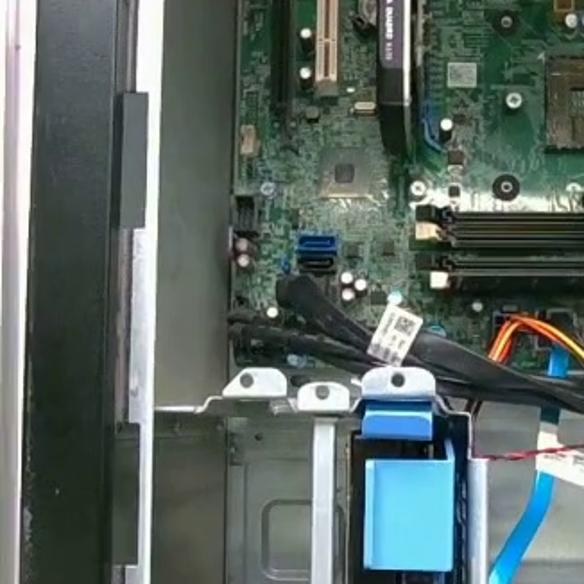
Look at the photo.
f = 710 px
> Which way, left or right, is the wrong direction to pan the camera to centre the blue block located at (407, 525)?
left
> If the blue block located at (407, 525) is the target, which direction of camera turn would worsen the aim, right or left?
left
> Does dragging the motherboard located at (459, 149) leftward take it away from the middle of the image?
no
